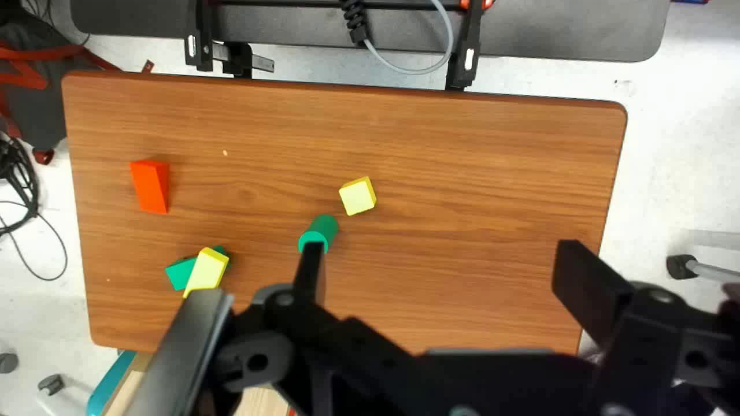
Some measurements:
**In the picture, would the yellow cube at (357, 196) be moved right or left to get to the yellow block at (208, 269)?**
Left.

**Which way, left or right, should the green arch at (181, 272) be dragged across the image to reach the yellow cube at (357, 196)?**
Right.

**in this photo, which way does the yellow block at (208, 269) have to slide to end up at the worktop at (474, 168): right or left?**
Right.

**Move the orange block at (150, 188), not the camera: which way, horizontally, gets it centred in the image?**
Right.

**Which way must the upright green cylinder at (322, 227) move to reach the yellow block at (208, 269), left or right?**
Left.

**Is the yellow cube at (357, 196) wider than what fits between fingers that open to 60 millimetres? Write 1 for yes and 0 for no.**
0

